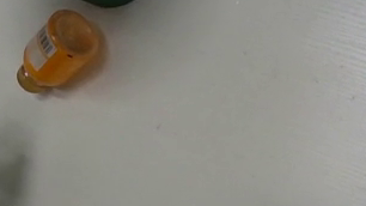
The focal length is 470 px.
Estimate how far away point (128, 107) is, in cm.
53.9
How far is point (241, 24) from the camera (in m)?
0.468
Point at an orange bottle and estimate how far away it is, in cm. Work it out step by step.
Position in the image: (58, 49)
Edges: (35, 36), (78, 73)
Apparent span = √((78 − 35)² + (73 − 36)²) = 57 px
Physical span ≈ 6.3 cm
Distance from the camera = focal length × physical span ÷ apparent span = 470 × 6.3 ÷ 57 = 51.9 cm
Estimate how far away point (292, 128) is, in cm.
43.1
